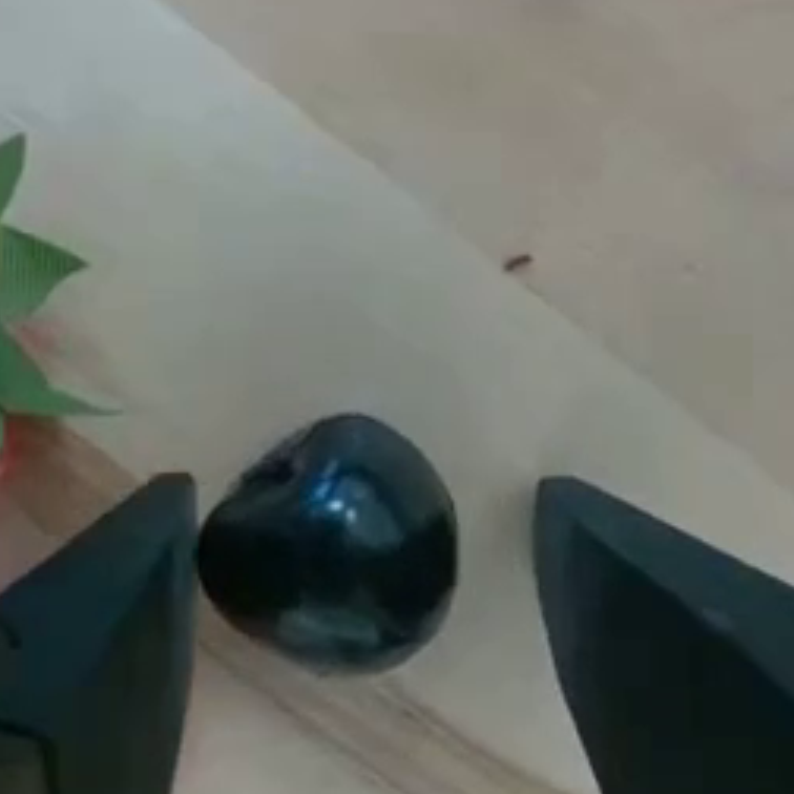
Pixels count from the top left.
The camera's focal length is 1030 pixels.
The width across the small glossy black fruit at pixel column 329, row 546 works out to 2.4 cm.
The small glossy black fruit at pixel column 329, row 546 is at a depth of 9.5 cm.
